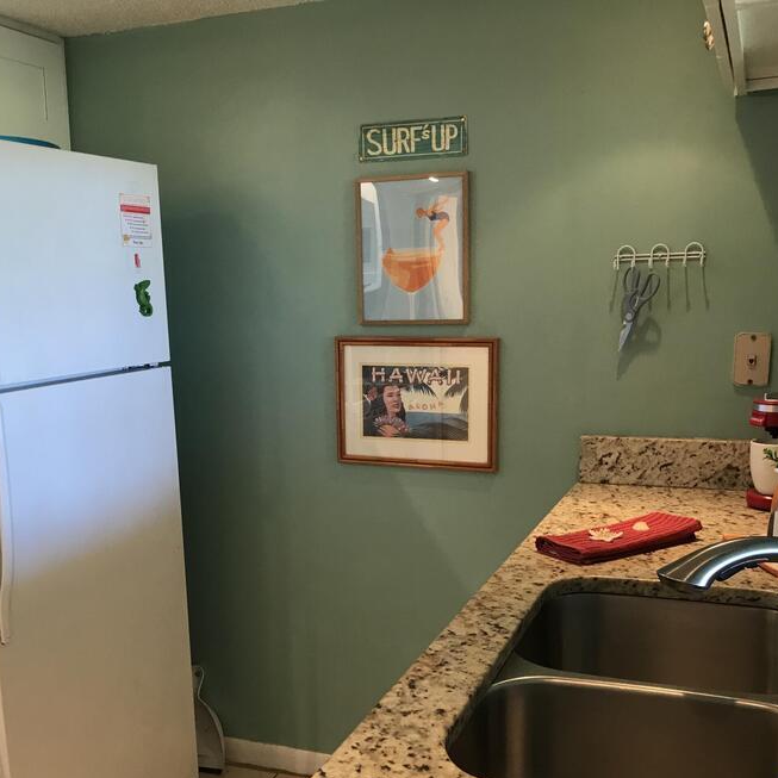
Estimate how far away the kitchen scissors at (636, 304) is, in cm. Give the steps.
Edge pixels: (627, 268), (622, 353)
True span parallel to the image plane ≈ 19.3 cm
Span in pixels = √((627 − 622)² + (353 − 268)²) = 85 px
Focal length ≈ 990 px
Distance from the camera = focal length × true span / span in pixels = 990 × 19.3 / 85 = 224.8 cm
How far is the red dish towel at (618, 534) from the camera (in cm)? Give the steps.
Edge pixels: (542, 554), (700, 520)
True span parallel to the image plane ≈ 29.7 cm
Span in pixels = √((700 − 542)² + (554 − 520)²) = 162 px
Distance from the camera = focal length × true span / span in pixels = 990 × 29.7 / 162 = 181.5 cm
